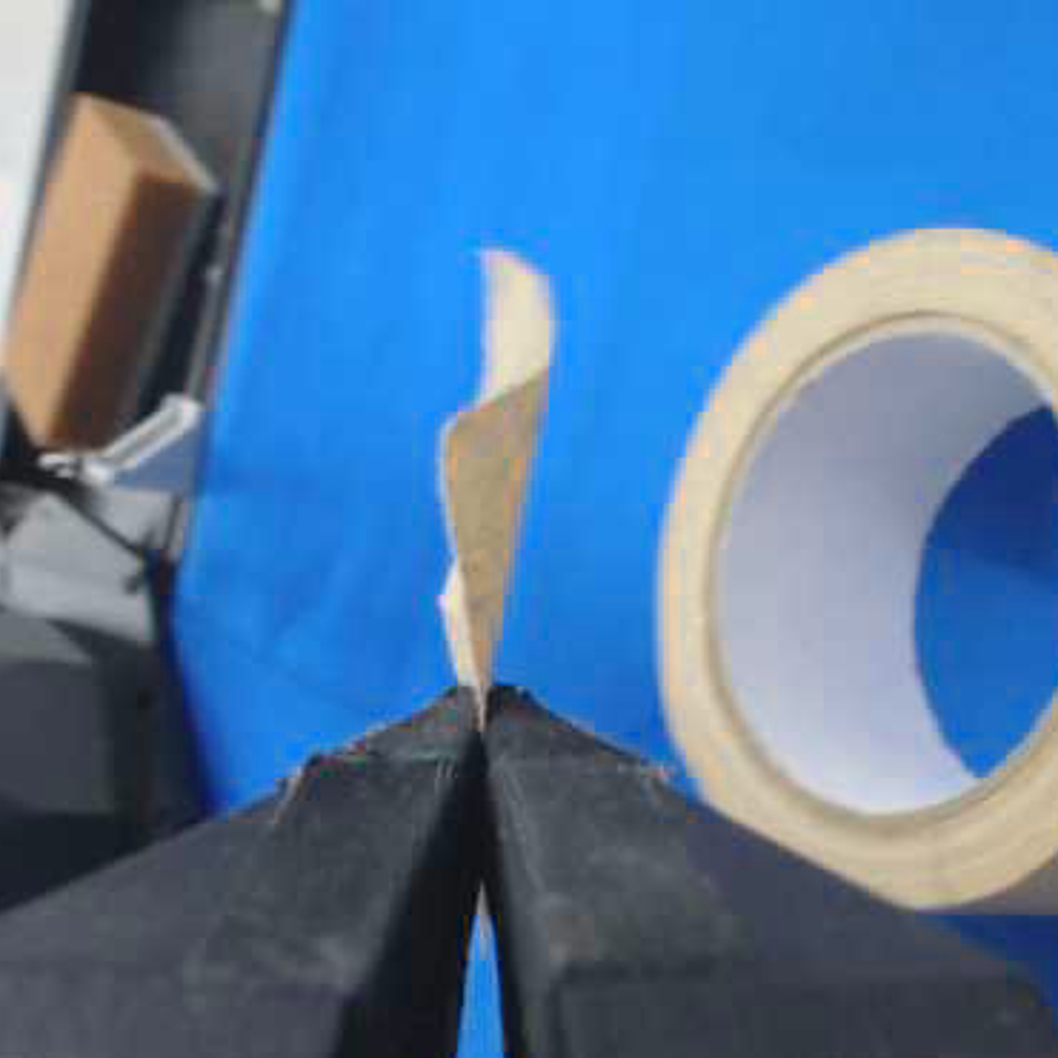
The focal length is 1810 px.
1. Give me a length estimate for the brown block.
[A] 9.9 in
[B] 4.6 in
B
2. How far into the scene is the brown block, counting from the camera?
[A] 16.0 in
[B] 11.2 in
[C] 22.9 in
C
